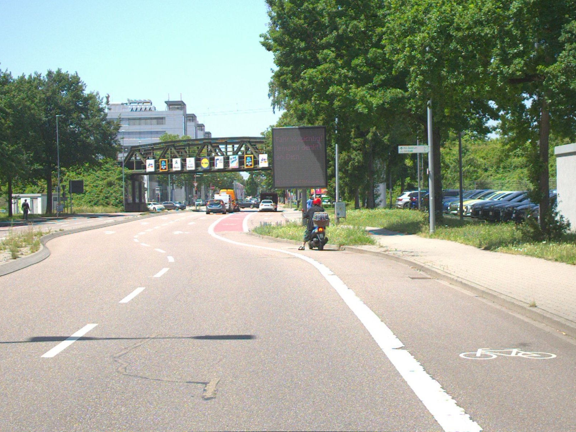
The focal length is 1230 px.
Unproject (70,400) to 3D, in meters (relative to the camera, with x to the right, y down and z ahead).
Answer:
(-1.63, 1.38, 9.27)

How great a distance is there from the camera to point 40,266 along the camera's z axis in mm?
27200

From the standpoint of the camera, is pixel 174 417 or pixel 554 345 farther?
pixel 554 345

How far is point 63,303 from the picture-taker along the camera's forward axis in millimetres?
17876

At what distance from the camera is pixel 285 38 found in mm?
48375

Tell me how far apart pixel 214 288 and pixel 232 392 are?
1090 centimetres

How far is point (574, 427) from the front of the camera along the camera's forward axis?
8.21 m

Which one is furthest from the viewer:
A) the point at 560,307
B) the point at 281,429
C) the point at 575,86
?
the point at 575,86

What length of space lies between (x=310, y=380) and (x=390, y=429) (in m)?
2.34

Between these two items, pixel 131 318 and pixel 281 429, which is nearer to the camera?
pixel 281 429

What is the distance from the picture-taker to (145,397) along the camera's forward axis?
9.42 metres

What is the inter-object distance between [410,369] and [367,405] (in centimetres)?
183

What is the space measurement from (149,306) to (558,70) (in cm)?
1365

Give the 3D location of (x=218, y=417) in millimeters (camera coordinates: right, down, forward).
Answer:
(-485, 1391, 8573)

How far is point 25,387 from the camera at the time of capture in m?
9.94

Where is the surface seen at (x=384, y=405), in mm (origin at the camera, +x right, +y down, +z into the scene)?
(717, 1392, 9142)

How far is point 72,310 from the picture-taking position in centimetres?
1657

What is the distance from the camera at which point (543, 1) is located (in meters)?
27.8

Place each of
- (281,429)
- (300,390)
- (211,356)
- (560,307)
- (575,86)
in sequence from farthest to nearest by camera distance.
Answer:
(575,86) → (560,307) → (211,356) → (300,390) → (281,429)

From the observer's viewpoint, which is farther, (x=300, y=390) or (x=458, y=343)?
(x=458, y=343)

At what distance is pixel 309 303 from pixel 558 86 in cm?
1213

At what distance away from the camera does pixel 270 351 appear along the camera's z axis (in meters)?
12.3

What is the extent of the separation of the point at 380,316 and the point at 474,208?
42041 millimetres
